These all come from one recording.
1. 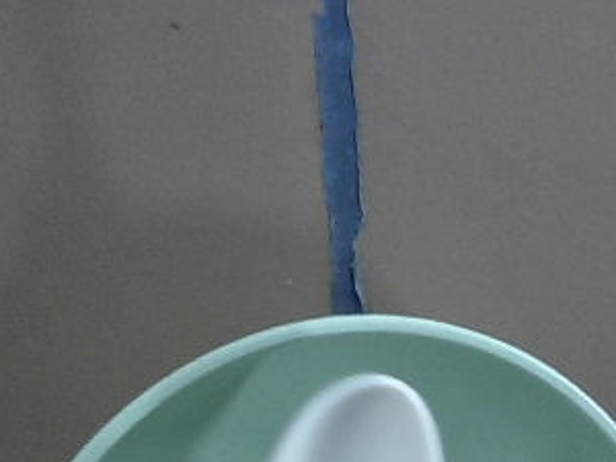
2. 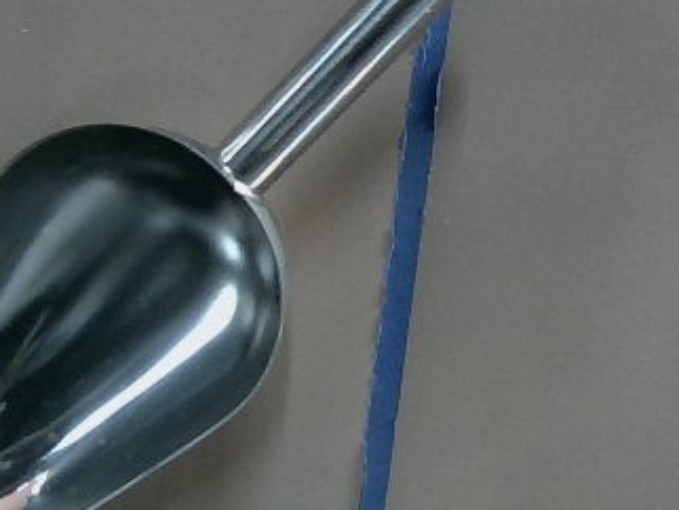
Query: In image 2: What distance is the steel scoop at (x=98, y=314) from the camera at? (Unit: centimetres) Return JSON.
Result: {"result_cm": 29.7}
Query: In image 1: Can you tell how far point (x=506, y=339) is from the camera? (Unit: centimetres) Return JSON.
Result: {"result_cm": 23.5}
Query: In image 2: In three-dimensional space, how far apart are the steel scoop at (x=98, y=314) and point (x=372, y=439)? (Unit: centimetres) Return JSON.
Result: {"result_cm": 9.9}
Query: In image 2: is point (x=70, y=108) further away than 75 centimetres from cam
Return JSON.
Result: {"result": false}
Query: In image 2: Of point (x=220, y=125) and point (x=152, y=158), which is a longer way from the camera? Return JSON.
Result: {"result": "point (x=220, y=125)"}
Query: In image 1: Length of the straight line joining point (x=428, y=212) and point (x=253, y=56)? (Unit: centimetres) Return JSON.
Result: {"result_cm": 5.6}
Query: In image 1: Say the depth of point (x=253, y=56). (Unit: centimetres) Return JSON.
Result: {"result_cm": 22.6}
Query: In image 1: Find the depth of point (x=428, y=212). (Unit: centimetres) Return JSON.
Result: {"result_cm": 23.3}
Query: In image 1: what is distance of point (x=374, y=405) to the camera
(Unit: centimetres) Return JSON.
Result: {"result_cm": 18.1}
